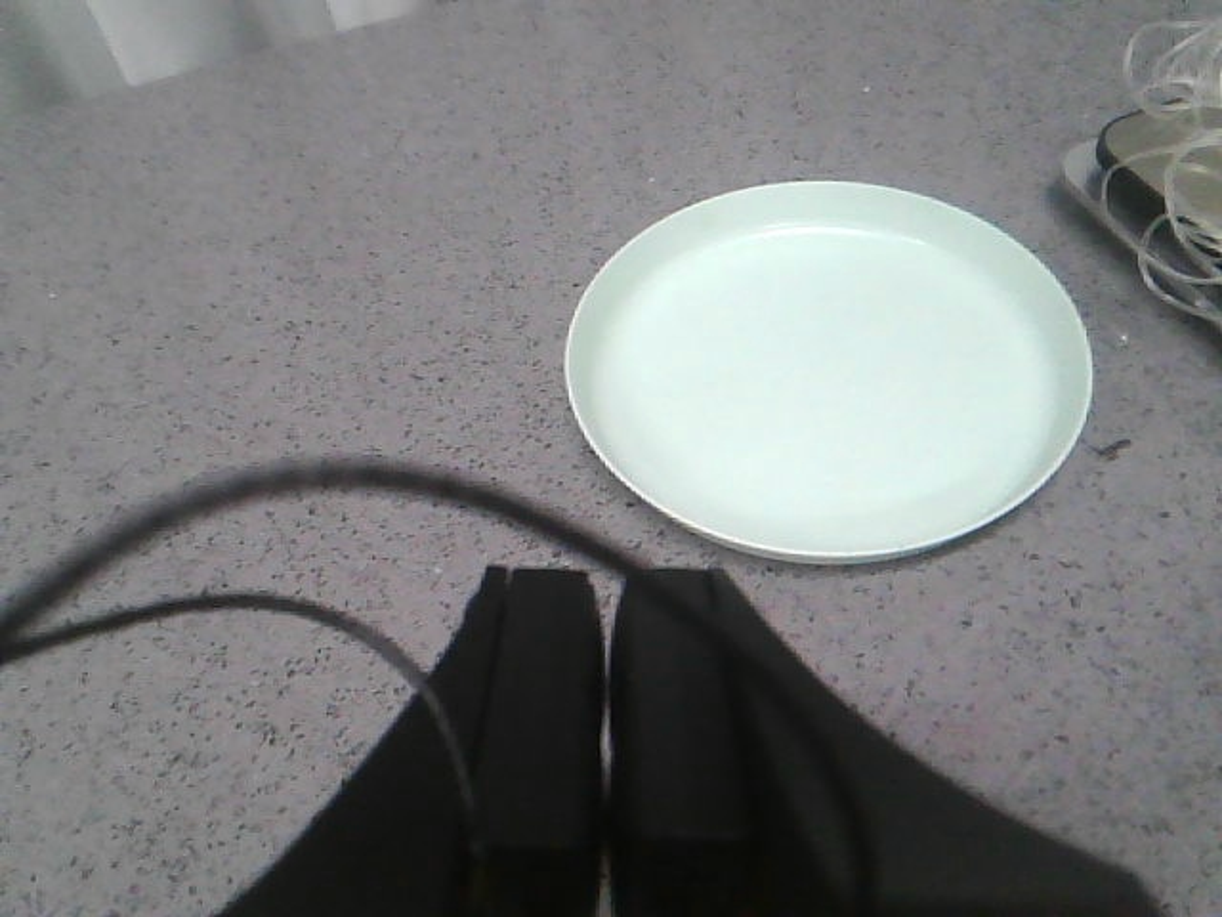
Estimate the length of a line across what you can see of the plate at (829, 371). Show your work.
Actual size ≈ 17.9 cm
Opposite edges: (566, 372), (1091, 372)
Size in the image = 1091 − 566 = 525 px
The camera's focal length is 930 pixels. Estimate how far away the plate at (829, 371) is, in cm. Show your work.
Distance from the camera = focal length × actual size ÷ size in the image = 930 × 17.9 ÷ 525 = 31.7 cm
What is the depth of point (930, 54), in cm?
48.4
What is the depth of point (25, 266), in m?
0.456
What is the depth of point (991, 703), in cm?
26.9
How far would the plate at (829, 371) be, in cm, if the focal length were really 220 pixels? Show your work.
Distance from the camera = focal length × actual size ÷ size in the image = 220 × 17.9 ÷ 525 = 7.5 cm
